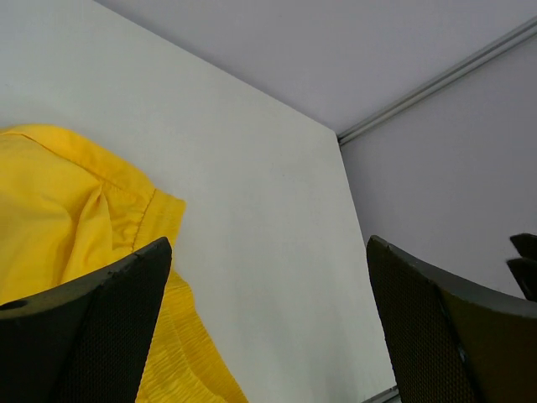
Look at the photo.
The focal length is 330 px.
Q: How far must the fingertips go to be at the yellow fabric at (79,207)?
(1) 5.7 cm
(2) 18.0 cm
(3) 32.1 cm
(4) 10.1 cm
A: 3
